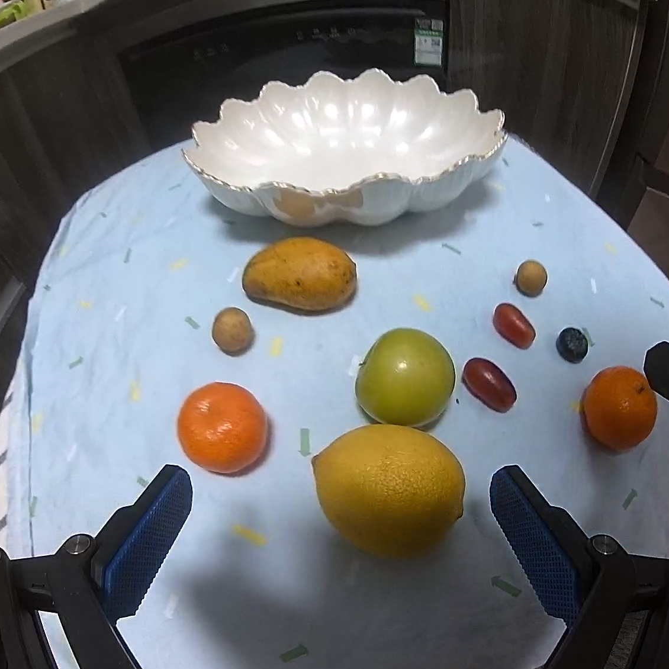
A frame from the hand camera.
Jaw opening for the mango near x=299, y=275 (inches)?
1.9
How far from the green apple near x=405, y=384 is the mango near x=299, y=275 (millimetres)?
96
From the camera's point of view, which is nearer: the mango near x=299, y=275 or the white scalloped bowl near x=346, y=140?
mango
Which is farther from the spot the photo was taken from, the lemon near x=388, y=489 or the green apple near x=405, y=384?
green apple
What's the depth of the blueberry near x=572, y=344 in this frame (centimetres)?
19.0
